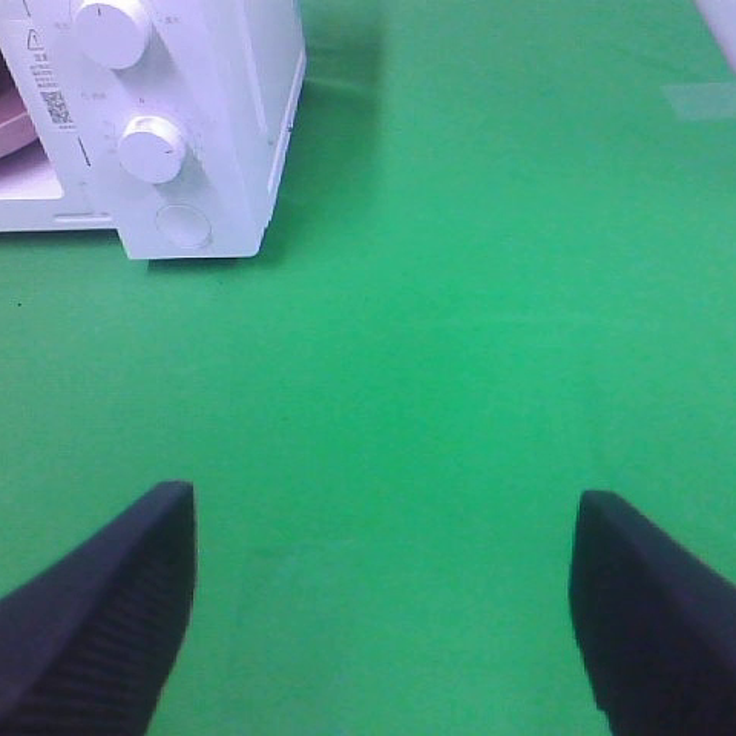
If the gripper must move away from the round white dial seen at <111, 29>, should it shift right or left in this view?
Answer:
Right
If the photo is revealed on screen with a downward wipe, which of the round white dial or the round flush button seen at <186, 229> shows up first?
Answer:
The round white dial
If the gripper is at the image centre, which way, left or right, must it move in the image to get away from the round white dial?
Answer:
Right
